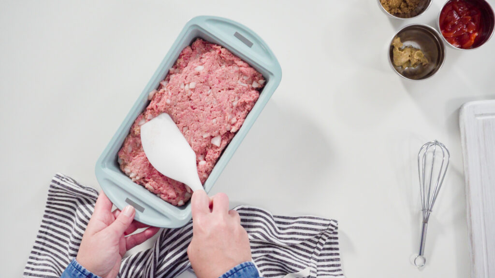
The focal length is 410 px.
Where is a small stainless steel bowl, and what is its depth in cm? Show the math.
Location: (424, 44)
Edges: (420, 24), (420, 79)
Apparent size = 79 - 24 = 55 px
Actual size ≈ 8.0 cm
Depth = focal length × actual size / apparent size = 410 × 8.0 / 55 = 59.6 cm
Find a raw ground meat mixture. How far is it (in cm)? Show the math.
Location: (195, 113)
Edges: (145, 187), (234, 56)
Apparent size = √((234 - 145)² + (187 - 56)²) = 158 px
Actual size ≈ 19.6 cm
Depth = focal length × actual size / apparent size = 410 × 19.6 / 158 = 50.9 cm
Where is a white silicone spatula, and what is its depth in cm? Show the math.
Location: (169, 151)
Edges: (149, 121), (196, 189)
Apparent size = √((196 - 149)² + (189 - 121)²) = 83 px
Actual size ≈ 10.0 cm
Depth = focal length × actual size / apparent size = 410 × 10.0 / 83 = 49.4 cm
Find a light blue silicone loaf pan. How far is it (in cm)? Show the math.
Location: (185, 38)
Edges: (122, 209), (248, 29)
Apparent size = √((248 - 122)² + (209 - 29)²) = 220 px
Actual size ≈ 26.7 cm
Depth = focal length × actual size / apparent size = 410 × 26.7 / 220 = 49.8 cm
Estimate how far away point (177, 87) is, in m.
0.50
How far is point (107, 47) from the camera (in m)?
0.61
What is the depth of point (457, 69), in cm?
61.8
